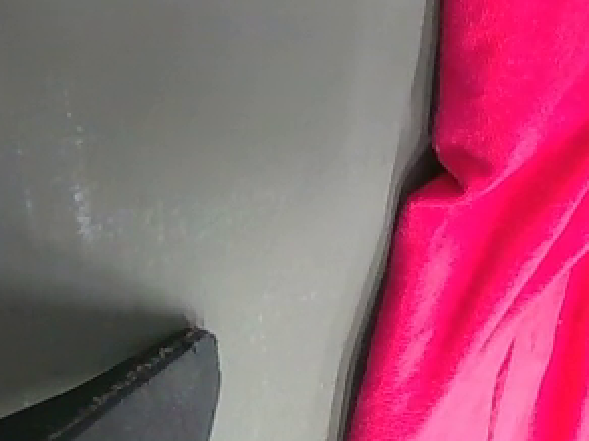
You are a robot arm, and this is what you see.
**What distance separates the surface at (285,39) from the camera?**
About 13.0 cm.

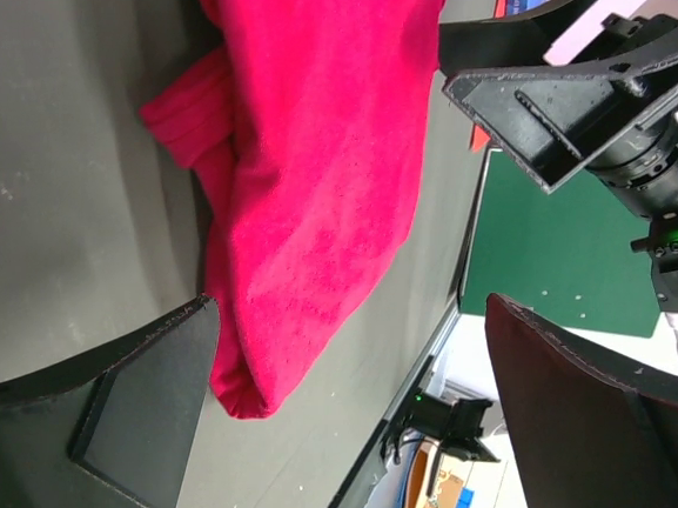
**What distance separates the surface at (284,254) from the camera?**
About 19.5 cm.

